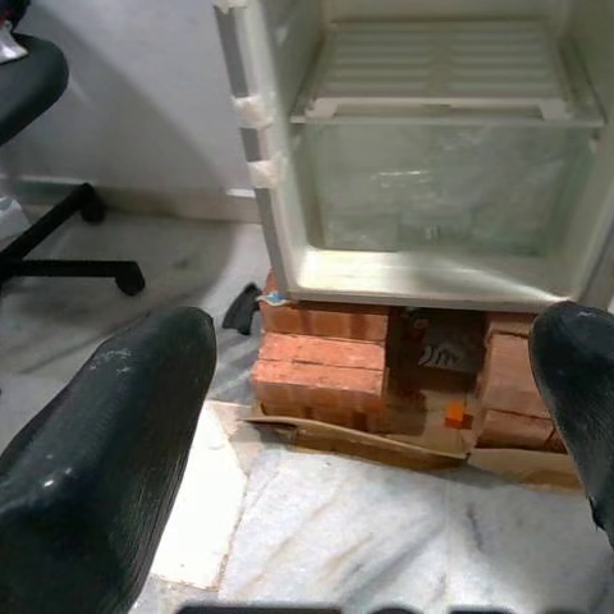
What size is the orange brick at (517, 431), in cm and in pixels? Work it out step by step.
Real span ≈ 9.2 cm
Edge pixels: (483, 427), (549, 436)
Apparent span = √((549 − 483)² + (436 − 427)²) = 67 px
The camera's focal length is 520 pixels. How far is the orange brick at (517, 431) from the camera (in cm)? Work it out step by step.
Distance = focal length × real span ÷ apparent span = 520 × 9.2 ÷ 67 = 71.4 cm
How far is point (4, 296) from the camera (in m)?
1.123
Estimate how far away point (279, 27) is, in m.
0.573
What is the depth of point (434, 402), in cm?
88.6
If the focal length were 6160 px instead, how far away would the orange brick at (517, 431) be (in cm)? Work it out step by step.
Distance = focal length × real span ÷ apparent span = 6160 × 9.2 ÷ 67 = 845.9 cm
